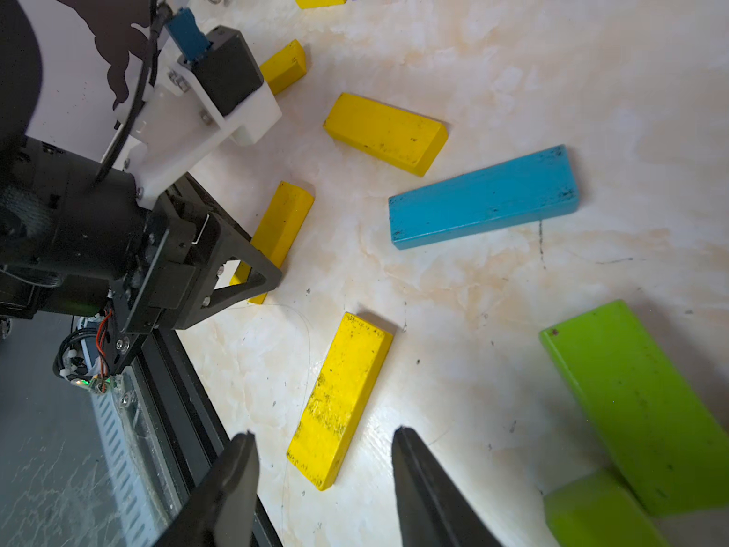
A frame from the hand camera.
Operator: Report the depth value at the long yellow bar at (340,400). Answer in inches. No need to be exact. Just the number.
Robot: 7
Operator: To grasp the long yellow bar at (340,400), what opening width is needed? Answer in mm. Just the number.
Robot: 32
